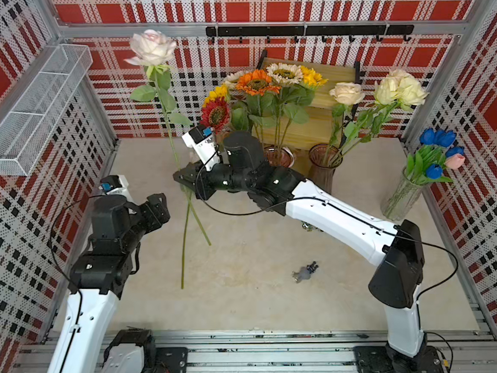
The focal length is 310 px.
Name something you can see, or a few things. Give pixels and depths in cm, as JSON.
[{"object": "beige daisy flower", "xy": [288, 76], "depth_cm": 74.9}, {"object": "yellow flower back", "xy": [221, 90], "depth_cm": 75.4}, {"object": "clear glass vase", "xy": [408, 194], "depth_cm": 90.3}]
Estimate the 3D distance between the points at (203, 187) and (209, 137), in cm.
10.3
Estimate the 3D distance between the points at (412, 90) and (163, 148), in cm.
60.2
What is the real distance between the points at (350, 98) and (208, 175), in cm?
41.4
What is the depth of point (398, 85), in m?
0.74
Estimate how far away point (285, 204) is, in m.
0.56
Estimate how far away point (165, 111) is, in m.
0.64
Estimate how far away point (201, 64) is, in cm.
103.7
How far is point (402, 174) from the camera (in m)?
0.89
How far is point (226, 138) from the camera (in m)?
0.59
